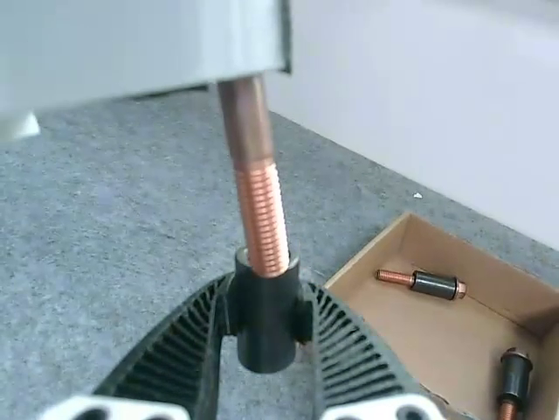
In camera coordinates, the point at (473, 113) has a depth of 0.441 metres.
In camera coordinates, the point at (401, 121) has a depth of 0.498 metres.
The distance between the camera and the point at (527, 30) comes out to 0.384 metres.
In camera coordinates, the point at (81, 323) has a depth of 0.277 metres.
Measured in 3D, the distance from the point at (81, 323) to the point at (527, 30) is 0.468 metres.
